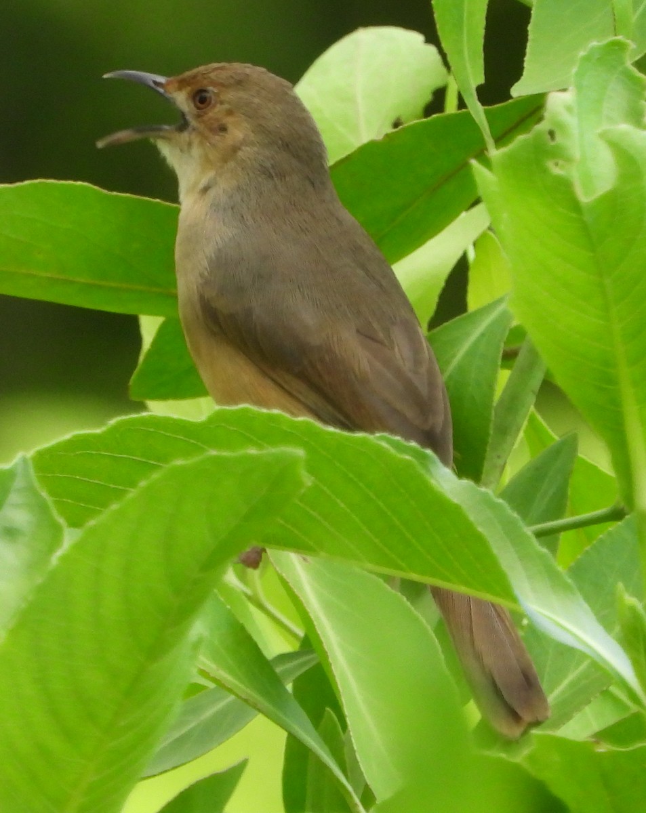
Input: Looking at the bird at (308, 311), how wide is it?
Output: ~49 mm
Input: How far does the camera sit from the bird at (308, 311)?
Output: ~444 mm
